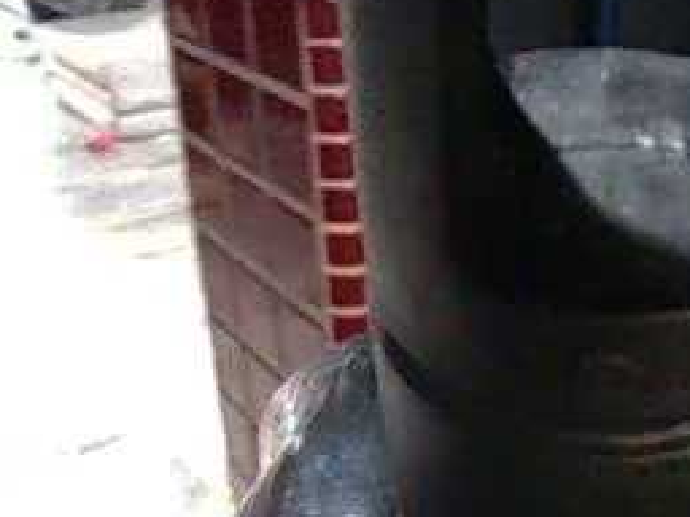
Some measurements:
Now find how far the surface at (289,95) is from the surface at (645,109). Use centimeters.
39.5 cm
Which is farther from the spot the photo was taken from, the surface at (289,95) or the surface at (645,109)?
the surface at (289,95)
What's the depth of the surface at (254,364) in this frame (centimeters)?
59.4 cm
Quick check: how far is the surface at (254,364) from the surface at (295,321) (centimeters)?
8.3 cm
